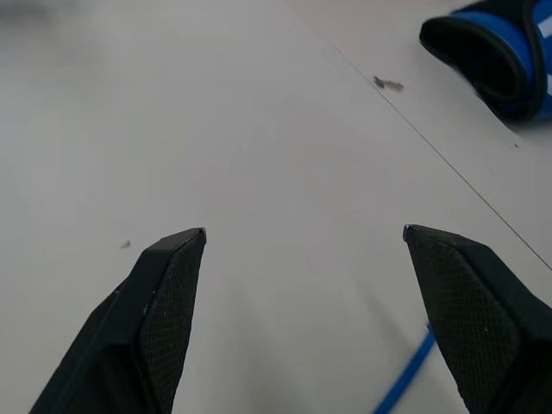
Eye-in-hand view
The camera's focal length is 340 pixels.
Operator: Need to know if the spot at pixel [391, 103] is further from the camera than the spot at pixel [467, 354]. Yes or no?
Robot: Yes.
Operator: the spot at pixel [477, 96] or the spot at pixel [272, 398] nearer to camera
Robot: The spot at pixel [272, 398] is the nearer one.
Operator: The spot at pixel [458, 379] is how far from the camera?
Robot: The spot at pixel [458, 379] sits about 3.0 inches away.
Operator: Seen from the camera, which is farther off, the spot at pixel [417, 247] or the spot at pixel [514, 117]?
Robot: Farther: the spot at pixel [514, 117]
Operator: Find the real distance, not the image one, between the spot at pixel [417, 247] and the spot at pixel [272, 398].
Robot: That's roughly 3.1 inches.
